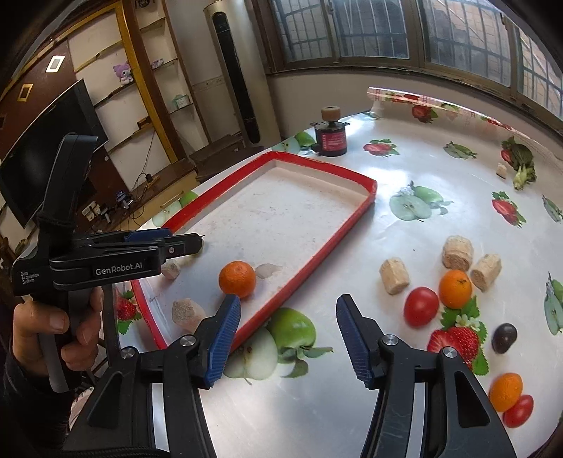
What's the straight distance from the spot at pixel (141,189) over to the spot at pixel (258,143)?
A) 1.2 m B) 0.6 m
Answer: A
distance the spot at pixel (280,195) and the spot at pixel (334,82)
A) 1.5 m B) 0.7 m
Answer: A
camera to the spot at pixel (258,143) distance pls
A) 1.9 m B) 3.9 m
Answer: A
